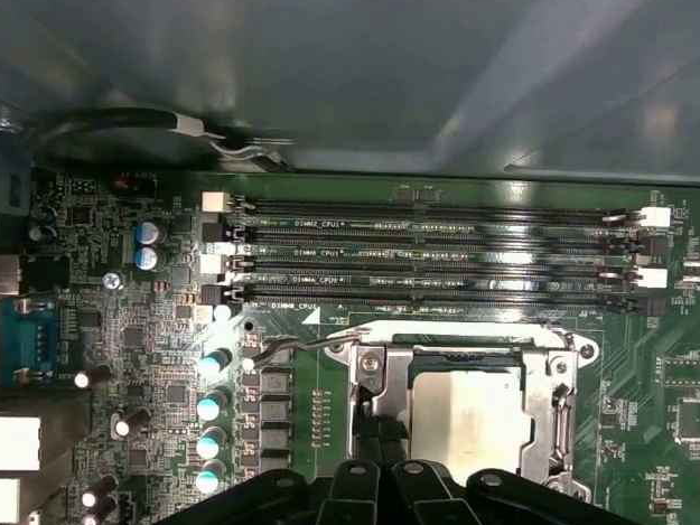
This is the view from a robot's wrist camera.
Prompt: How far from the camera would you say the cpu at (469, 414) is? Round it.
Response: 16 cm

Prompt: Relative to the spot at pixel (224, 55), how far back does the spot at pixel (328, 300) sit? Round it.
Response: 8 cm

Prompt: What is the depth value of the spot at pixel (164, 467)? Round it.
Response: 17 cm

